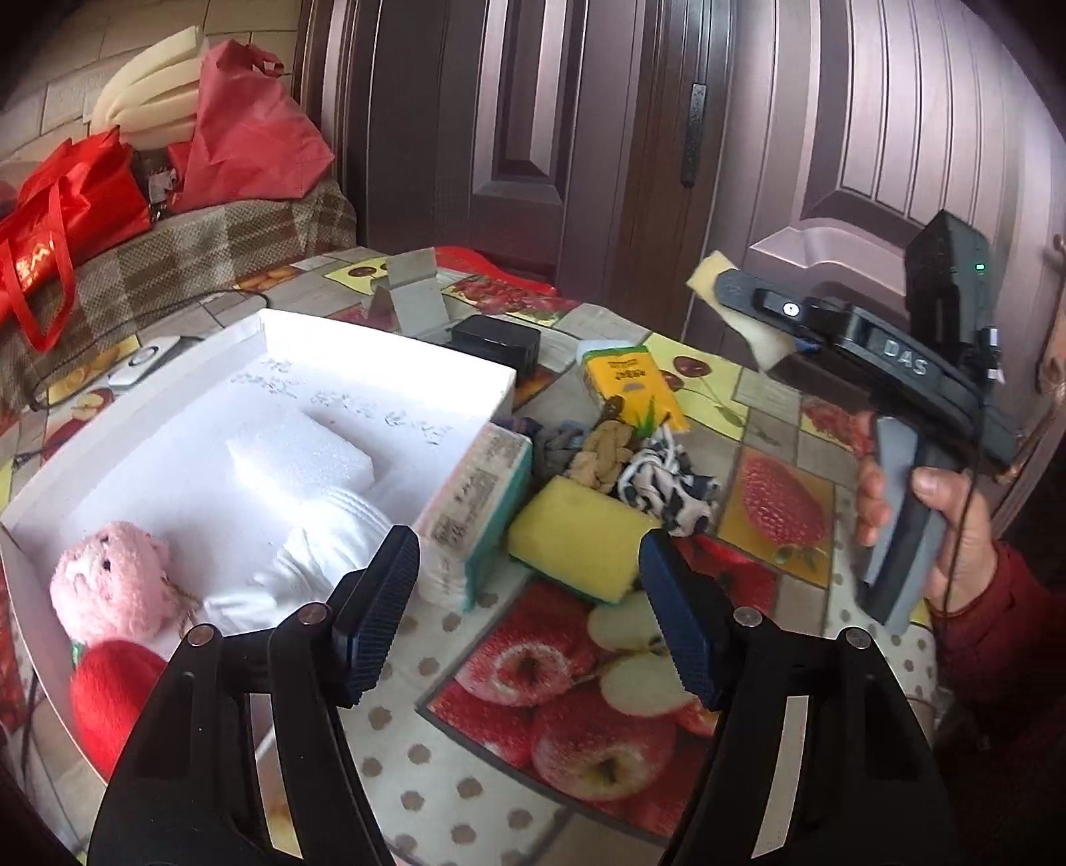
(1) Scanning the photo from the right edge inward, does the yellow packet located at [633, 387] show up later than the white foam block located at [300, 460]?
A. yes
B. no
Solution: B
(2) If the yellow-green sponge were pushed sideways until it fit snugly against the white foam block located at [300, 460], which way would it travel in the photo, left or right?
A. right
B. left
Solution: B
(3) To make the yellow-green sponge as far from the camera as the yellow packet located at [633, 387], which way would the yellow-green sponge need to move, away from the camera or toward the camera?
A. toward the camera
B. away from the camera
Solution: B
